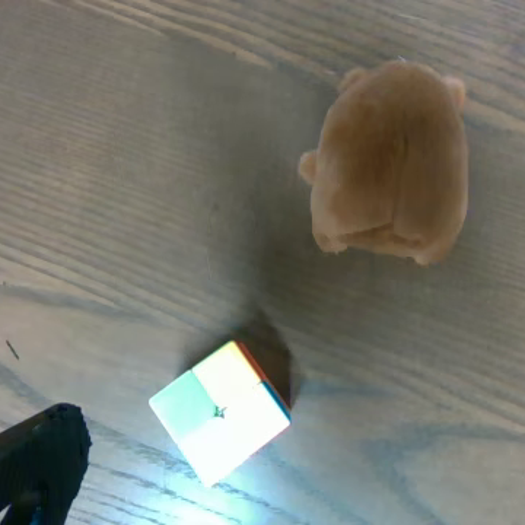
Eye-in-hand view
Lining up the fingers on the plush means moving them 4 centimeters to the right and 1 centimeter up.
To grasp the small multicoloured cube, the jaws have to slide left.
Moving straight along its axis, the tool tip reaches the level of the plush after 15 centimeters.
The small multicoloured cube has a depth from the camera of 22 centimeters.
